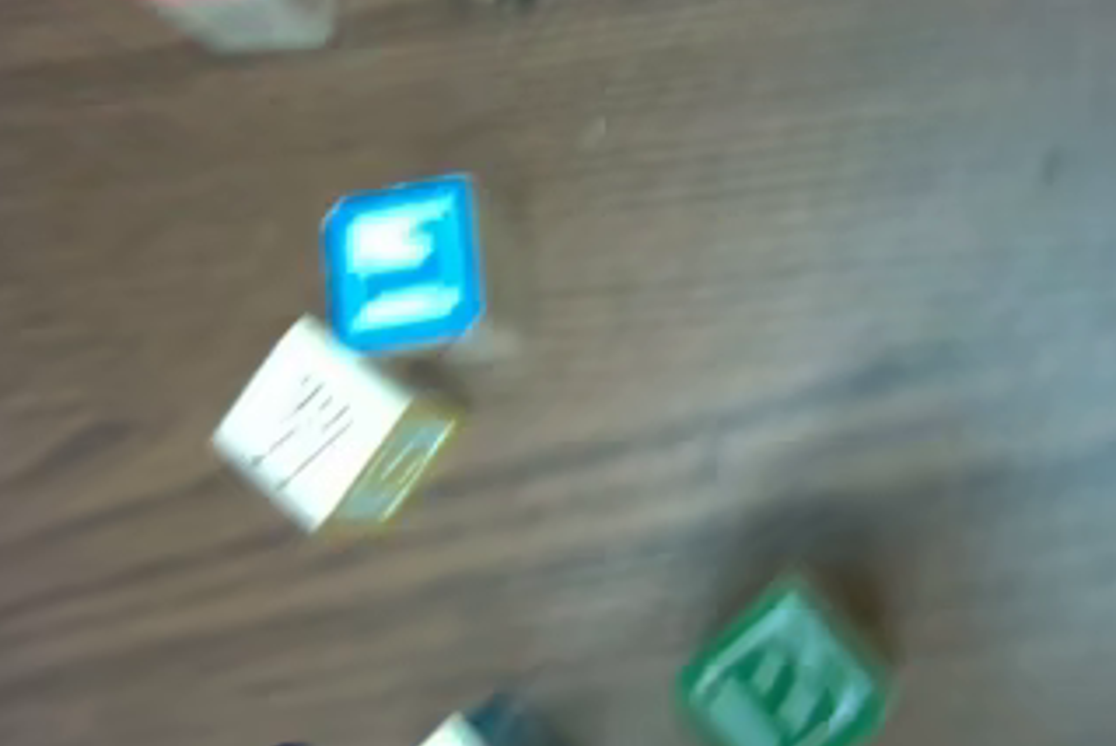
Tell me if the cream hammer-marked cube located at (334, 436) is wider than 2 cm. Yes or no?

yes

